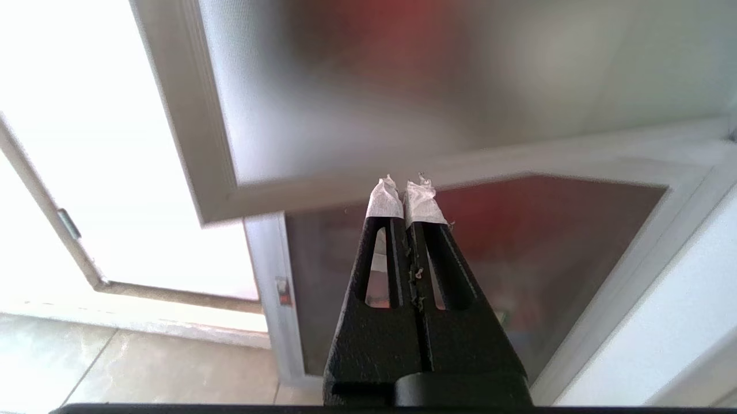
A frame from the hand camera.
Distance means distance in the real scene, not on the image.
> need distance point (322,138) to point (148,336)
51 inches
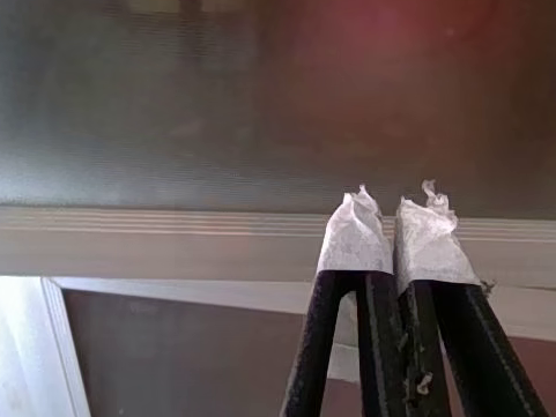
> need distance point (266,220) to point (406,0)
5 inches
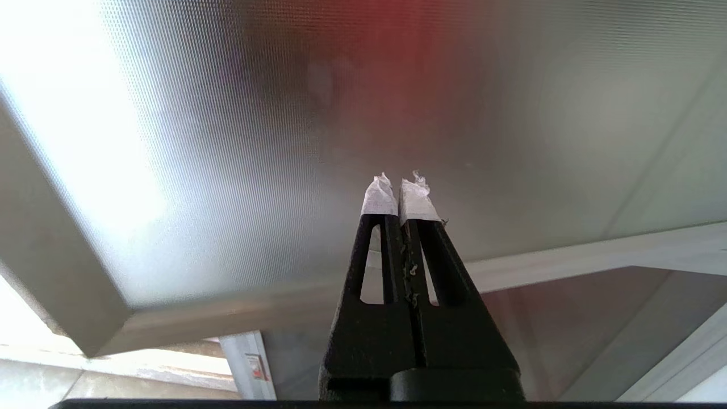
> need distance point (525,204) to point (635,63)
5 inches
